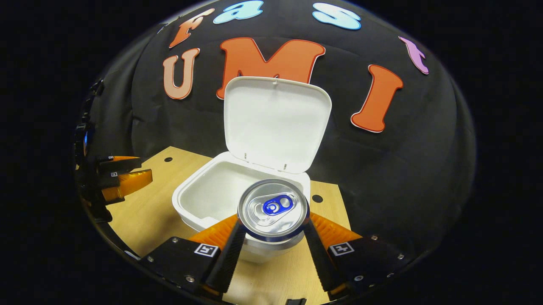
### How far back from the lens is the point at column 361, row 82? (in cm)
30.6 cm

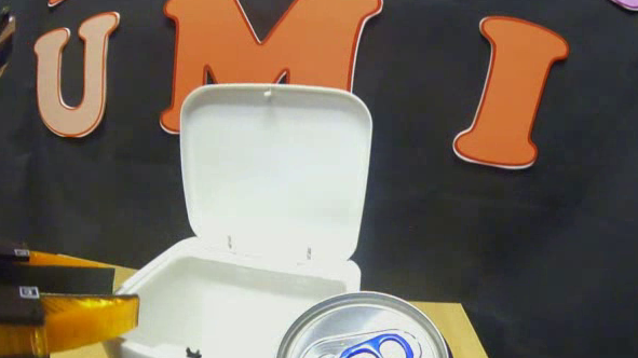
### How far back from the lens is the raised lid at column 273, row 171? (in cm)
33.3 cm

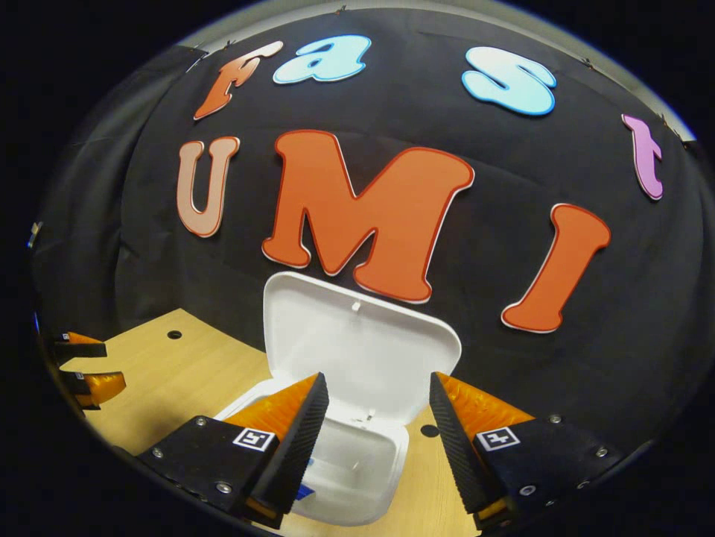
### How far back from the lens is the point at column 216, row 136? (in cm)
41.5 cm

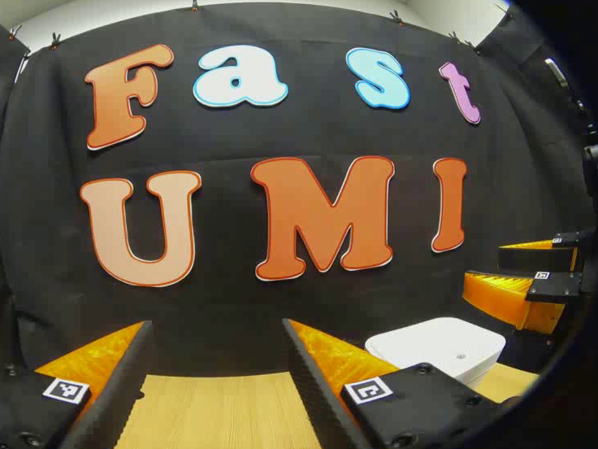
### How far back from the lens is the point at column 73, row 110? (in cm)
41.7 cm

